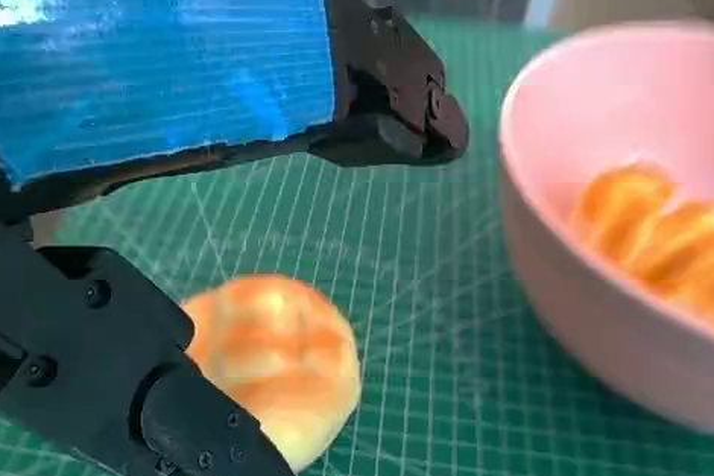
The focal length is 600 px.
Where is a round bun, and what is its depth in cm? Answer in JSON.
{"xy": [271, 344], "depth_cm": 20.0}
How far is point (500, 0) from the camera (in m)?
1.29
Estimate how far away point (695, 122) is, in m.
0.29
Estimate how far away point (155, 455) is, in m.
0.09
